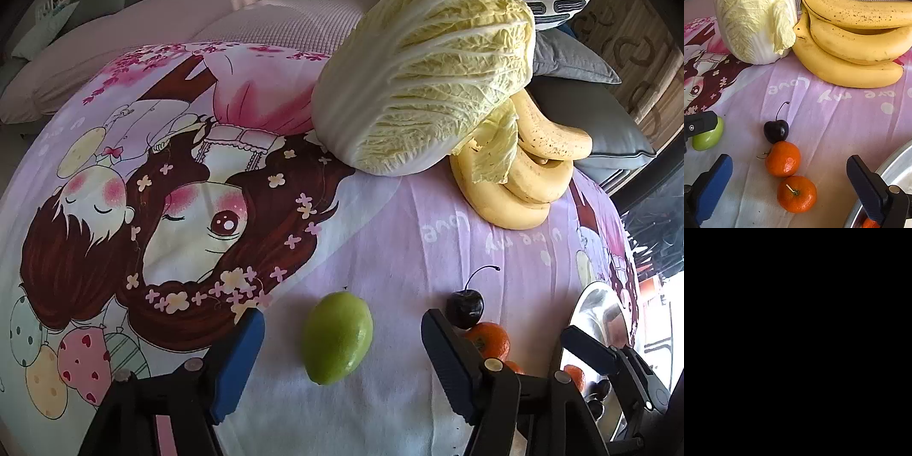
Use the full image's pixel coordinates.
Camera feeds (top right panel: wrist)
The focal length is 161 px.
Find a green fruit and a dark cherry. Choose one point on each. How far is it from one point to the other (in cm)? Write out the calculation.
Green fruit: at (708, 140), depth ≈ 17.6 cm
Dark cherry: at (776, 130), depth ≈ 16.7 cm
Offset across the image ≈ 8.6 cm
Depth offset = 17.6 − 16.7 = 0.9 cm
Distance = √(offset across the image² + depth offset²) = √(8.6² + 0.9²) = 8.6 cm
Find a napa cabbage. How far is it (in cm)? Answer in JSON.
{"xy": [753, 10], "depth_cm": 14.3}
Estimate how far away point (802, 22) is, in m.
0.19
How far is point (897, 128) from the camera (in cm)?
15.6
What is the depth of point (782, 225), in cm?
13.2
